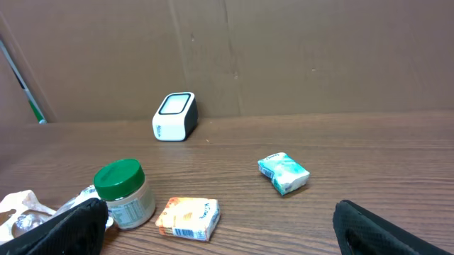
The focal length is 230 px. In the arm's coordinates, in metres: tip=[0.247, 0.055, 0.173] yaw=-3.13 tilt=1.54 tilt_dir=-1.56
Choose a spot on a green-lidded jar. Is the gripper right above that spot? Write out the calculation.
Green-lidded jar: pixel (120, 183)
Where the gripper would land: below the picture
Error right in the picture ≈ -0.156 m
Error up in the picture ≈ 0.170 m
Picture right, in the arm's axes = (cos(yaw), sin(yaw)) = (cos(-3.13), sin(-3.13)) = (-1.000, -0.012)
Picture up, in the arm's axes = (-sin(yaw), cos(yaw)) = (0.012, -1.000)
Move = error right · picture right + error up · picture up = -0.156 · (-1.000, -0.012) + 0.170 · (0.012, -1.000) = (0.158, -0.168) m
Target = tip + move = (0.247, 0.055) + (0.158, -0.168) = (0.405, -0.113) m
Length of the move = √(0.158² + (-0.168)²) = 0.231 m
Lined up (within 0.02 m)? 0.231 ≥ 0.02, so no
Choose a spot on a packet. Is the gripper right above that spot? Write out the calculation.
Packet: pixel (287, 174)
Where the gripper would land: below the picture
Error right in the picture ≈ 0.071 m
Error up in the picture ≈ 0.210 m
Picture right, in the arm's axes = (cos(yaw), sin(yaw)) = (cos(-3.13), sin(-3.13)) = (-1.000, -0.012)
Picture up, in the arm's axes = (-sin(yaw), cos(yaw)) = (0.012, -1.000)
Move = error right · picture right + error up · picture up = 0.071 · (-1.000, -0.012) + 0.210 · (0.012, -1.000) = (-0.068, -0.211) m
Target = tip + move = (0.247, 0.055) + (-0.068, -0.211) = (0.179, -0.156) m
Length of the move = √((-0.068)² + (-0.211)²) = 0.222 m
Lined up (within 0.02 m)? 0.222 ≥ 0.02, so no
